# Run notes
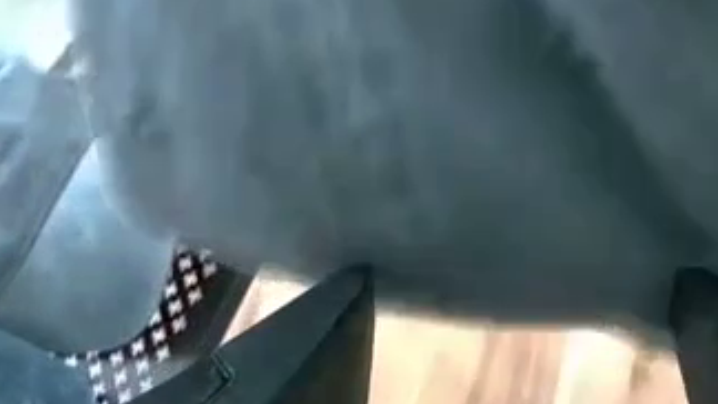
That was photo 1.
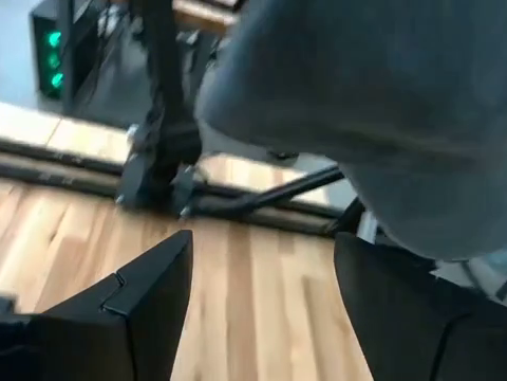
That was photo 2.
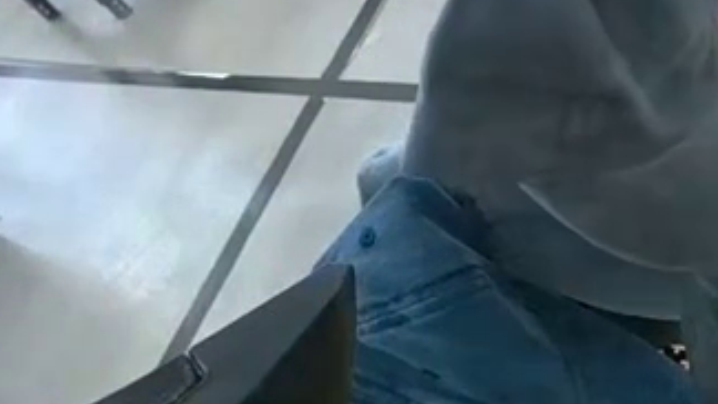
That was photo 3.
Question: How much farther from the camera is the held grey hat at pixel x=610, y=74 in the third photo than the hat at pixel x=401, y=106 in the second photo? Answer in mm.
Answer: 162 mm

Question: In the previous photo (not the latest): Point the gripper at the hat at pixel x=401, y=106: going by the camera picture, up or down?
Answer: up

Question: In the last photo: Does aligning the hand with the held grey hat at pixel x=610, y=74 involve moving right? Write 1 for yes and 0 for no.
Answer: 1

